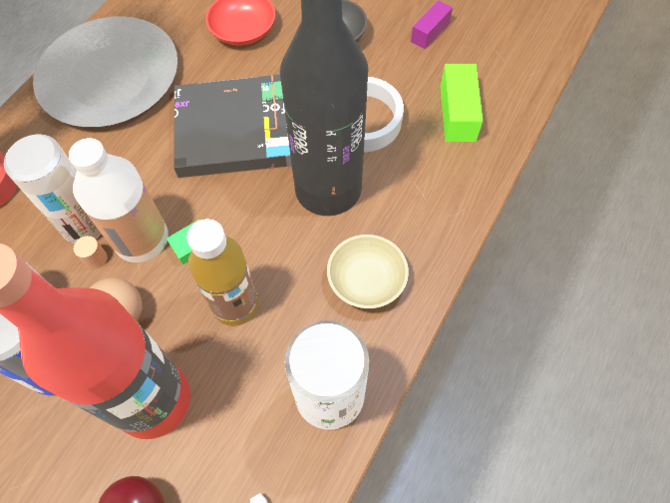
(1) At what distance from the camera does the plate near (105, 71) appear? [m] No need to be exact.
Solution: 0.76 m
(2) Work out how far the spot at pixel (421, 316) is from the bottle near (117, 202). [m] No need to be exact.
Solution: 0.32 m
(3) At what distance from the camera does the spot at pixel (421, 316) appear? [m] No need to be exact.
Solution: 0.61 m
(4) camera distance: the bottle near (117, 202) less than the spot at pixel (90, 99)?
Solution: yes
(5) What's the extra depth of the spot at pixel (462, 356) beyond the spot at pixel (129, 189)? [m] No need to be exact.
Solution: 0.88 m
